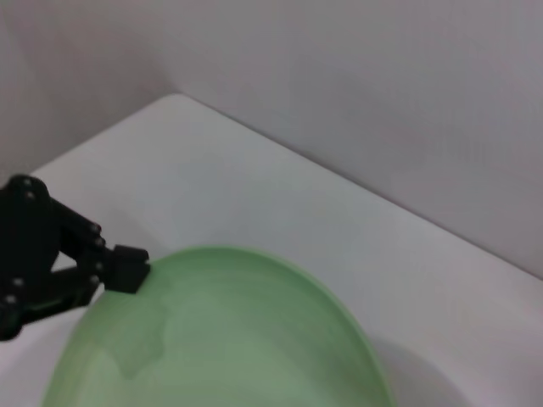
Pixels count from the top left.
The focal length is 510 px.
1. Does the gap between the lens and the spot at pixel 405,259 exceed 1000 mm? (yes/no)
no
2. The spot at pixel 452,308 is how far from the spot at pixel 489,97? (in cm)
About 18.4 cm.
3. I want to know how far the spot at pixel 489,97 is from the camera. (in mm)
The depth is 391 mm.
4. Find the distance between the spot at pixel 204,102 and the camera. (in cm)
It's 77.4 cm away.
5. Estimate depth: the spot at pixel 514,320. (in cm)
Looks like 43.7 cm.
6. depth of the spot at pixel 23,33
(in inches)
Estimated at 47.9 in.
